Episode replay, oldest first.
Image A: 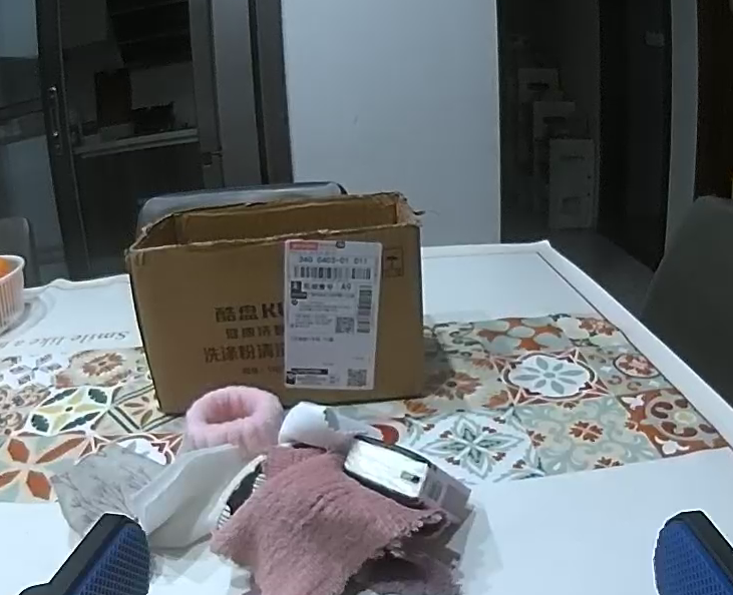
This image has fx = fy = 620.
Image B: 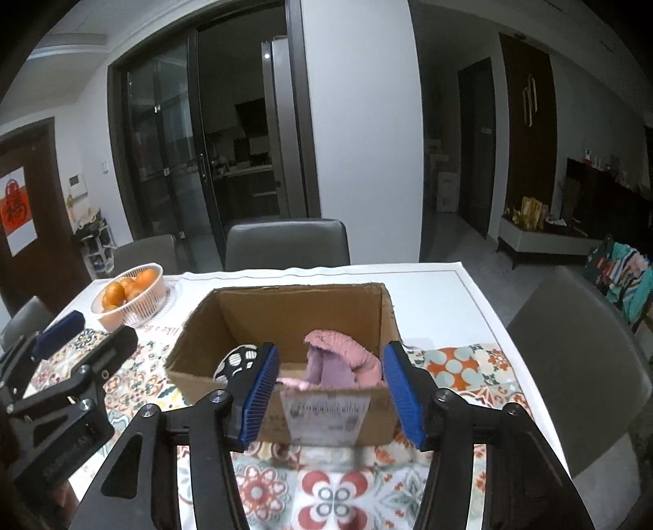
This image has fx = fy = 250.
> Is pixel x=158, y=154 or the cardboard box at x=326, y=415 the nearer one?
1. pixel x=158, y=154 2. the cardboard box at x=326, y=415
2
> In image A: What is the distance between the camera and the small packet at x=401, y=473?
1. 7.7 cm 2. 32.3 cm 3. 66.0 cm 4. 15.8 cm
2
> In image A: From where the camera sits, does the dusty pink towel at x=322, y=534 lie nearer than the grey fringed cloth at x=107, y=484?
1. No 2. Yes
2
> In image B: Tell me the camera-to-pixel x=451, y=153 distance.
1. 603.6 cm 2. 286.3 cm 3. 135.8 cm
2
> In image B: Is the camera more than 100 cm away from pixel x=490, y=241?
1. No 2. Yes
2
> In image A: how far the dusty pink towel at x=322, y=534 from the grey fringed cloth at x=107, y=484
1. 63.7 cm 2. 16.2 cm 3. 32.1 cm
2
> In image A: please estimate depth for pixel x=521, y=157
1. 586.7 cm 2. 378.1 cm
2
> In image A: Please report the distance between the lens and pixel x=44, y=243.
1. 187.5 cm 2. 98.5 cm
1
